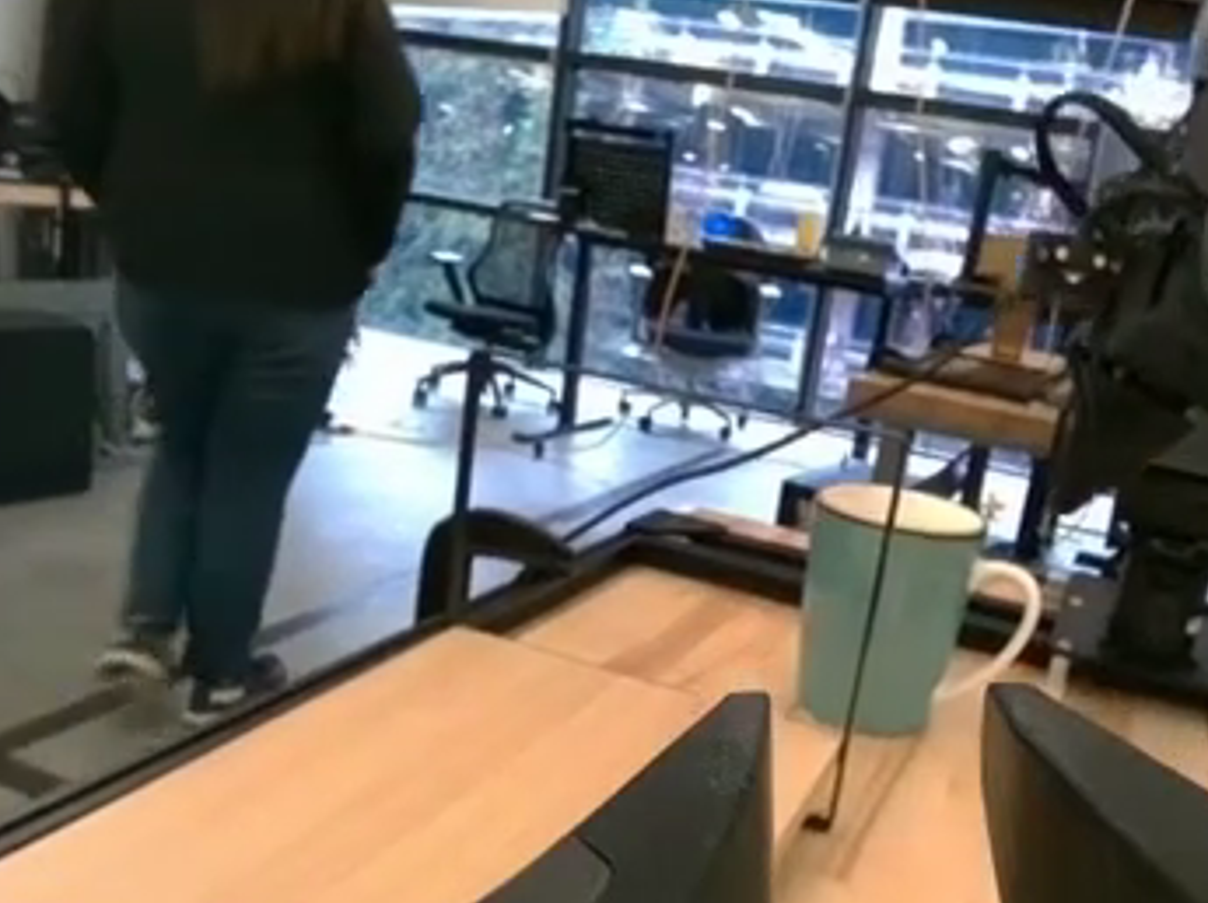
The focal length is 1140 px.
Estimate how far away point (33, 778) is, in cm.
177.3
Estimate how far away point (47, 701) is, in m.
2.003
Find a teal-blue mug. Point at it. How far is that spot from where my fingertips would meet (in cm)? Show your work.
Where the fingertips would meet: at (872, 737), depth ≈ 11.0 cm
Teal-blue mug: at (940, 568), depth ≈ 57.9 cm
Forward = object depth - fingertip depth = 57.9 - 11.0 = 46.9 cm
Right of the fingertips ≈ 7.8 cm
Down from the fingertips ≈ -0.4 cm
Total distance = sqrt(forward^2 + right^2 + down^2) = sqrt(46.9^2 + 7.8^2 + (-0.4)^2) = 47.5 cm
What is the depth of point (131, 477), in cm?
327.7
